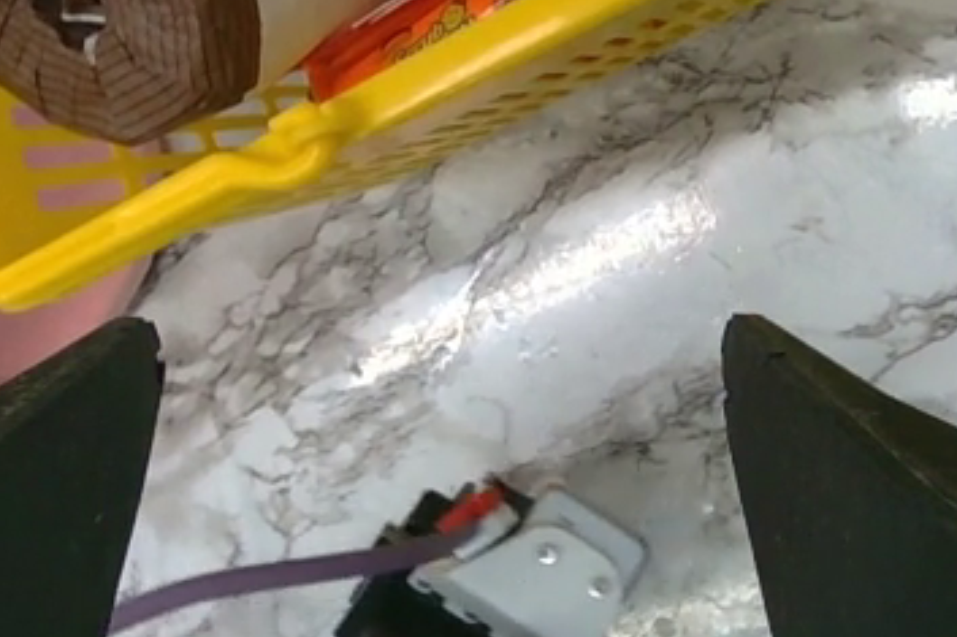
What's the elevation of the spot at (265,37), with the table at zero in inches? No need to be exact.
about 8 inches
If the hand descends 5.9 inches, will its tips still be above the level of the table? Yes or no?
yes
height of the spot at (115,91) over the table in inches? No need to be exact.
about 8 inches
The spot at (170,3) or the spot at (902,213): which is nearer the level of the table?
the spot at (902,213)
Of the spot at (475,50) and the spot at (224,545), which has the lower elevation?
the spot at (224,545)
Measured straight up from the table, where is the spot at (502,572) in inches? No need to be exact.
about 7 inches
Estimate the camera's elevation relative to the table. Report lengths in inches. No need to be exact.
about 19 inches
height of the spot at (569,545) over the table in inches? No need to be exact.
about 6 inches
